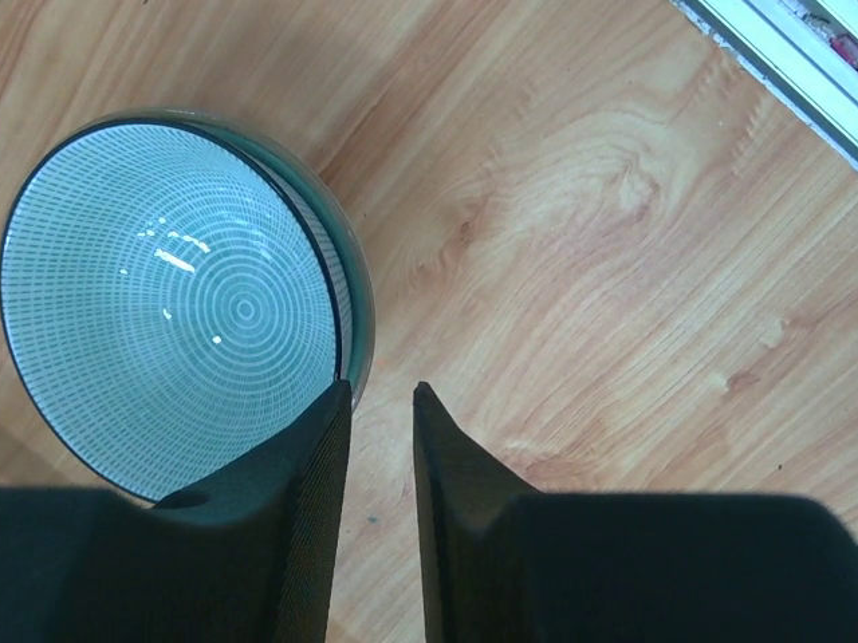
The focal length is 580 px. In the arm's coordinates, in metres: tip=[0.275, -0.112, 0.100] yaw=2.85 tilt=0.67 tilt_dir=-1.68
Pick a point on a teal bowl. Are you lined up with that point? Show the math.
Teal bowl: at (185, 294)
Where the gripper would land, going straight down: (419, 323)
Error right in the picture ~ -0.080 m
Error up in the picture ~ 0.016 m
Picture right, in the arm's axes = (cos(yaw), sin(yaw)) = (cos(2.85), sin(2.85)) = (-0.958, 0.287)
Picture up, in the arm's axes = (-sin(yaw), cos(yaw)) = (-0.287, -0.958)
Move = error right * picture right + error up * picture up = -0.080 * (-0.958, 0.287) + 0.016 * (-0.287, -0.958) = (0.072, -0.038) m
Target = tip + move = (0.275, -0.112) + (0.072, -0.038) = (0.347, -0.150) m
Distance to move = sqrt(0.072**2 + (-0.038)**2) = 0.081 m
Lined up (within 0.02 m)? 0.081 >= 0.02, so no
